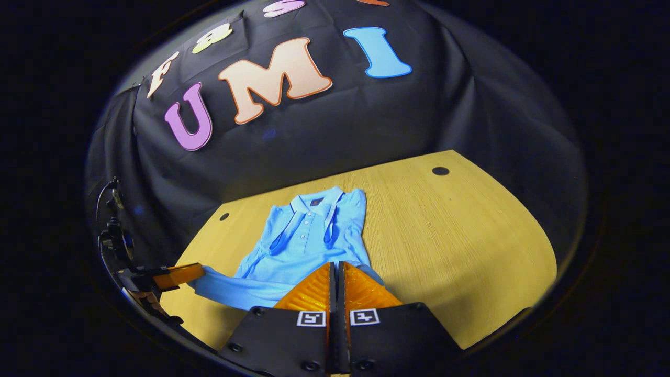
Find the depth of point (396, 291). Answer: About 20.5cm.
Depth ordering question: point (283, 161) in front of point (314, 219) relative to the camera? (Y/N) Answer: N.
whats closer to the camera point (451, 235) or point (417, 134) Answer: Point (451, 235).
